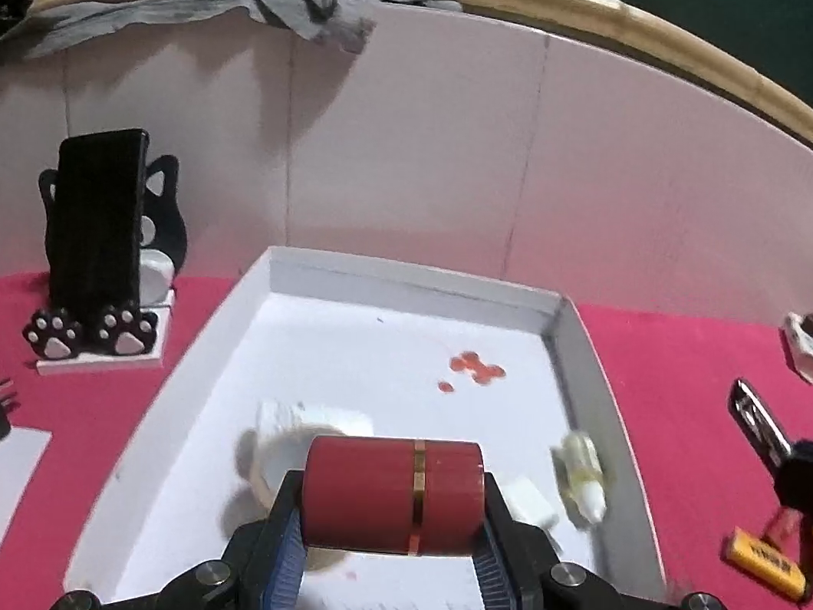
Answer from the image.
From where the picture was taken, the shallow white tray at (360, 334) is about three hundred fifty-six millimetres away.
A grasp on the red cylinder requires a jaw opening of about twenty-seven millimetres.
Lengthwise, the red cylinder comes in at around forty millimetres.
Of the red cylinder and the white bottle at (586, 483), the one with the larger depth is the white bottle.
